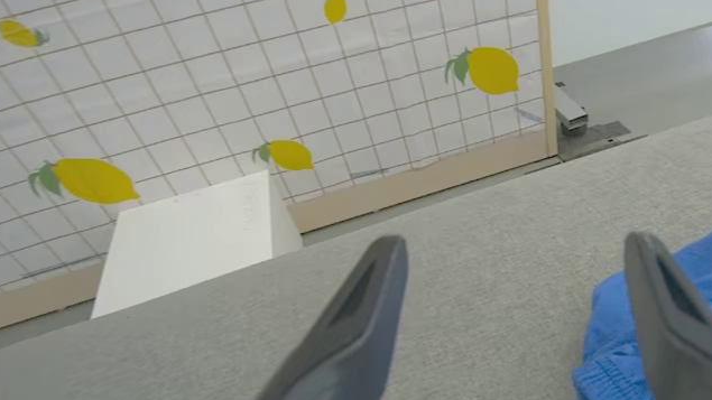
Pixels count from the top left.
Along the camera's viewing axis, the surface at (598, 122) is 101.6cm out.
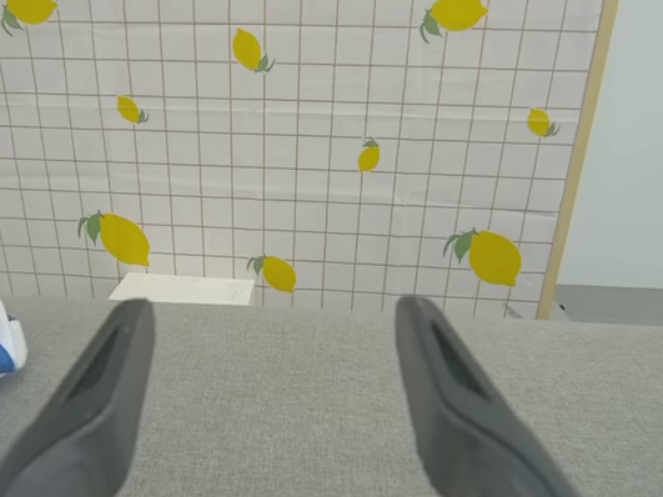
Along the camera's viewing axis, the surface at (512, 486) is 8.6cm out.
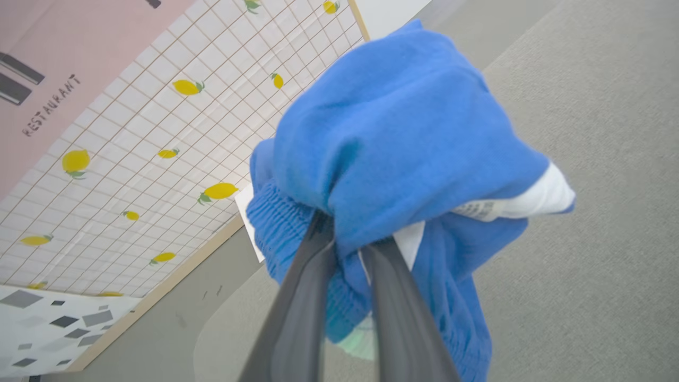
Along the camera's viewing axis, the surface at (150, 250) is 89.8cm out.
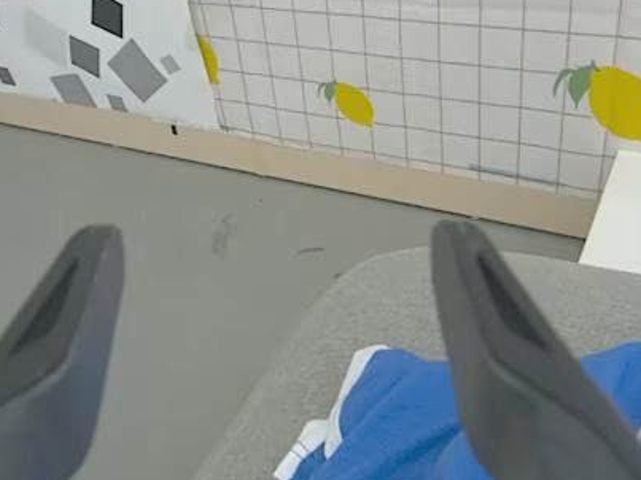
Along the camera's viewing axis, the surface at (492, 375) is 10.3cm out.
